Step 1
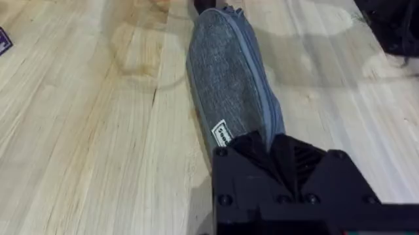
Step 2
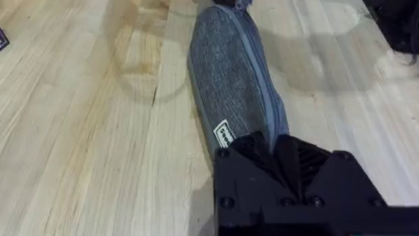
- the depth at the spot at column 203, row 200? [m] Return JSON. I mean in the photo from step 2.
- {"answer_m": 0.239}
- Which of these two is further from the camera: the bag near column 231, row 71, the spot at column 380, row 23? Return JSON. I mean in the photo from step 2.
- {"answer": "spot at column 380, row 23"}
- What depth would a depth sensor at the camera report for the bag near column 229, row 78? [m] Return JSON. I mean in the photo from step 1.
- {"answer_m": 0.229}
